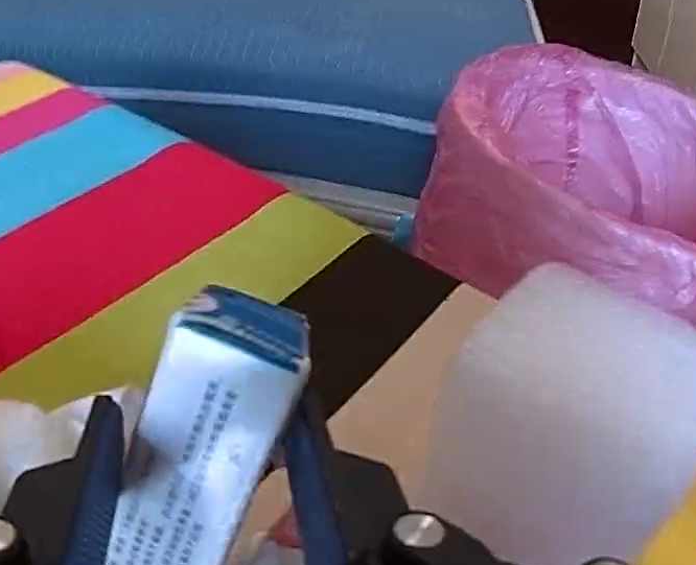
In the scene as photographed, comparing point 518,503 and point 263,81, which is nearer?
point 518,503

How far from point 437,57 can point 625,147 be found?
1.346 ft

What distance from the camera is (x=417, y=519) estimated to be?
0.083 meters

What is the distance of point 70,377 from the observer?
18.8cm

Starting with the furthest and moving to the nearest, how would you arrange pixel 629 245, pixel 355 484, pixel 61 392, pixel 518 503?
1. pixel 629 245
2. pixel 61 392
3. pixel 518 503
4. pixel 355 484

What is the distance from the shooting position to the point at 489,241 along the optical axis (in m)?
0.278

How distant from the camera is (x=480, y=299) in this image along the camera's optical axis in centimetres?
24.2

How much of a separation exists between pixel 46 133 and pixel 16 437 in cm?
22.2

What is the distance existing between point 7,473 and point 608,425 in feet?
0.404

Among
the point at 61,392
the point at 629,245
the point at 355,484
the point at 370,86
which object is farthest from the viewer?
the point at 370,86

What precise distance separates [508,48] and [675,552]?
1.004 feet

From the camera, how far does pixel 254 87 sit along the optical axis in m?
0.753

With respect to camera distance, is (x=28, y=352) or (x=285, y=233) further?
(x=285, y=233)

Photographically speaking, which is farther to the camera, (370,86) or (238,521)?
(370,86)

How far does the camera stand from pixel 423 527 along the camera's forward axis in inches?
3.22

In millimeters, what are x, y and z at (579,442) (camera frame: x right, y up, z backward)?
(44, -29, -113)

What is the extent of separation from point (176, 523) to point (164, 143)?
0.229 metres

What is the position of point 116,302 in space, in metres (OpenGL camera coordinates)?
(-0.081, -0.007, -0.216)

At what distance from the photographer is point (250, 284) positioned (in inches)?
9.17

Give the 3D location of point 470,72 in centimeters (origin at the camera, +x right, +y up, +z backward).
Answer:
(7.3, 11.7, -35.1)

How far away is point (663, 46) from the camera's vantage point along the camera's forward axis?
6.999ft

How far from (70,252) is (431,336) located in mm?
139

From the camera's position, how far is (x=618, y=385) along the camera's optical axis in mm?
121
